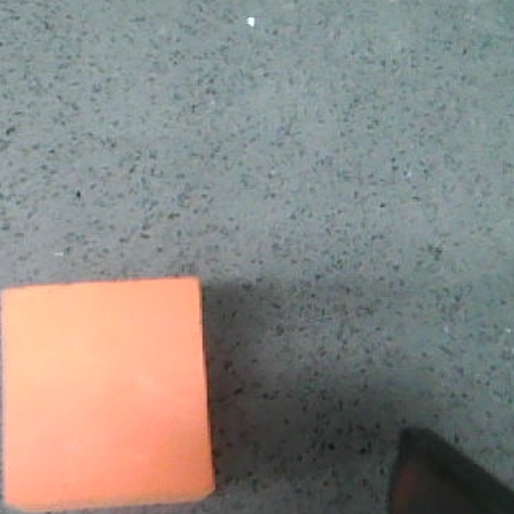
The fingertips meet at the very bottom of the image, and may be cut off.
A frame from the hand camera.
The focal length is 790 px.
Q1. Is the pointing axis of your fingers within 3 cm of the lone cube located at (108, 394)? Return a boolean.
A1. false

Q2. depth of the lone cube located at (108, 394)
(in centimeters)
A2. 22.5

